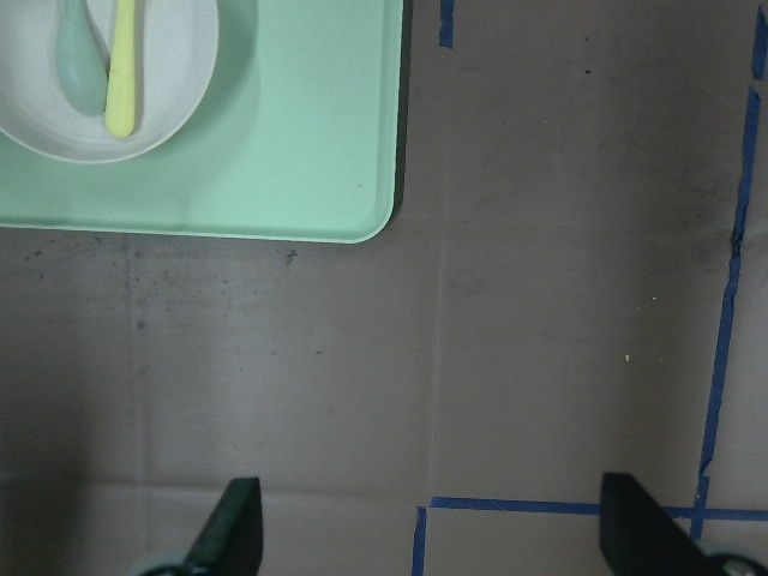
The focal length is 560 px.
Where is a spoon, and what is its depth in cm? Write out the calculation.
Pixel: (81, 65)
Opposite edges: (57, 60), (101, 54)
Span in pixels = √((101 - 57)² + (60 - 54)²) = 44 px
True span ≈ 3.4 cm
Distance = focal length · true span / span in pixels = 560 · 3.4 / 44 = 43.3 cm
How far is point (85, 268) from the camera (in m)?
0.448
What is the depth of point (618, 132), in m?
0.421
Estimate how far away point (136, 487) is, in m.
0.478
